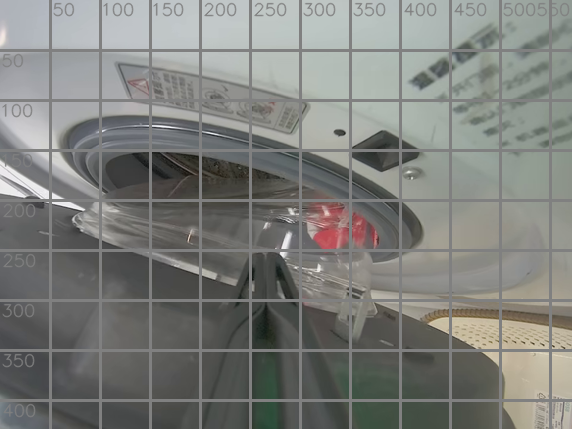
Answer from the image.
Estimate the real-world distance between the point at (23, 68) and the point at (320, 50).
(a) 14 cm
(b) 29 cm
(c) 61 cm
(a)
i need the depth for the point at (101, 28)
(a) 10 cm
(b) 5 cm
(a)
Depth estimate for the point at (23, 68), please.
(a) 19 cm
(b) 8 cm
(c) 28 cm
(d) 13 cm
(d)
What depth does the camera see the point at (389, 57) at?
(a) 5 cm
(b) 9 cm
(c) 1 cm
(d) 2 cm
(b)
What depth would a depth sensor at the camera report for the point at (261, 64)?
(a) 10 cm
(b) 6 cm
(a)
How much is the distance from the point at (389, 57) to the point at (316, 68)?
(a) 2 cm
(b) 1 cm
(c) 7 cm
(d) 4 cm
(a)
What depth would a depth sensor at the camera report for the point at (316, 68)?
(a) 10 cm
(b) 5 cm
(a)
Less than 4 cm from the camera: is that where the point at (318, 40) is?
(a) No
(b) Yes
(a)
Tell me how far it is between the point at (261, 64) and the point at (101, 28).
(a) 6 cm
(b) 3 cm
(a)
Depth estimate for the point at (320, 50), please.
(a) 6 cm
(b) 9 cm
(b)
